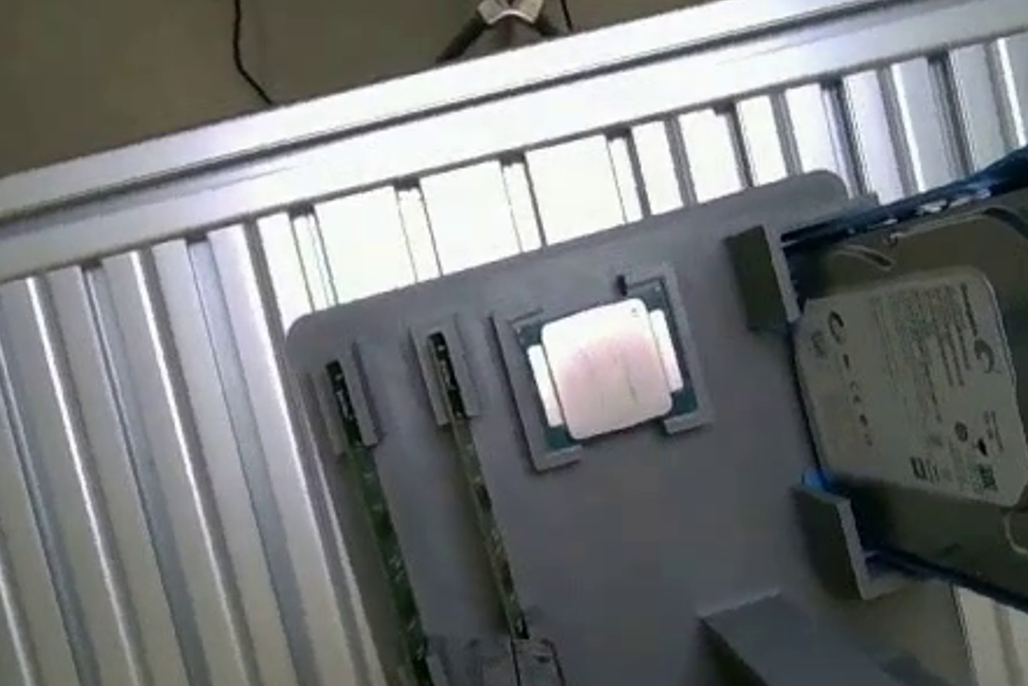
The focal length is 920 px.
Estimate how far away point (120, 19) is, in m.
1.152
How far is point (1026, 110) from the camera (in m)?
0.335
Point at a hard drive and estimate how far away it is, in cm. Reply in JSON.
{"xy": [961, 386], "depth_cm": 22.7}
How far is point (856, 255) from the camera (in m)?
0.261
